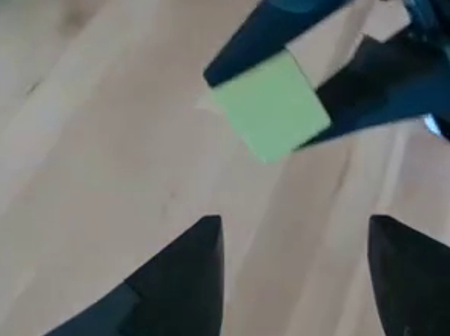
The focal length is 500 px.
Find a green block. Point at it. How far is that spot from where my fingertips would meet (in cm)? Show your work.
Where the fingertips would meet: at (303, 243), depth ≈ 10.9 cm
Green block: at (275, 112), depth ≈ 17.6 cm
Ahead = object depth - fingertip depth = 17.6 - 10.9 = 6.7 cm
Right of the fingertips ≈ -0.3 cm
Down from the fingertips ≈ -3.5 cm
Total distance = sqrt(ahead^2 + right^2 + down^2) = sqrt(6.7^2 + (-0.3)^2 + (-3.5)^2) = 7.6 cm
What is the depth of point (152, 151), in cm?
42.6
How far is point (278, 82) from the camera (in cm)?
17.3
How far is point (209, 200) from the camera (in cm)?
40.7
